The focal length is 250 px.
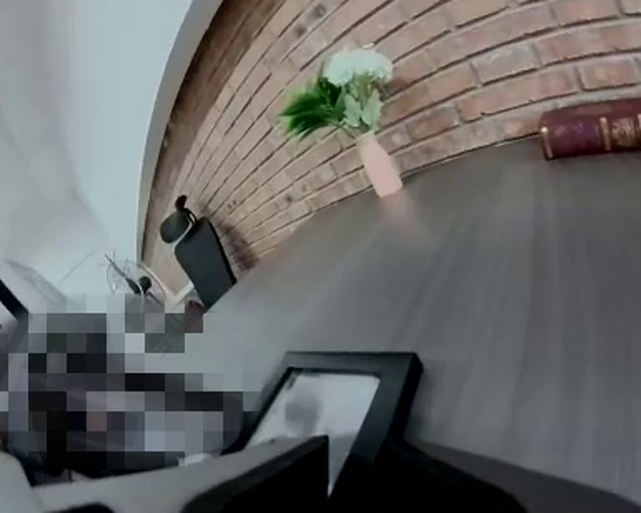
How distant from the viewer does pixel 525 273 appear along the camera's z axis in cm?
13.5

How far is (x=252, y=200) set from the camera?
42.81 inches

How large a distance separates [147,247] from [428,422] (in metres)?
3.411

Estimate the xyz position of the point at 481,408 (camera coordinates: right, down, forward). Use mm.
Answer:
(72, 66, 83)

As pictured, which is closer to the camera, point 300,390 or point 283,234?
point 300,390

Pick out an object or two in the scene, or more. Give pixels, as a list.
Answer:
- dark red book (625, 127)

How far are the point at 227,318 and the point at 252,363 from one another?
224 mm

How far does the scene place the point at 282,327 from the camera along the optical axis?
0.281 meters

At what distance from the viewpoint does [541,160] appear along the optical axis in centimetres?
27.0

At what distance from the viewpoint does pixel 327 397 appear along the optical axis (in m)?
0.124

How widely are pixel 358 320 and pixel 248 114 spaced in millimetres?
845

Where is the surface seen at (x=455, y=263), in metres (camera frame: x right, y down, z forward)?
(0.110, 0.003, 0.190)

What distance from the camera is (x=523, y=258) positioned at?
0.147 m

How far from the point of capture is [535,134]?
38.1cm

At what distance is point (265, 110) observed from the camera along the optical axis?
2.514ft

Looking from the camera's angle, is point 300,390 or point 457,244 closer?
point 300,390

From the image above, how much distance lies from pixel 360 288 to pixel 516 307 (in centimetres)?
15.1
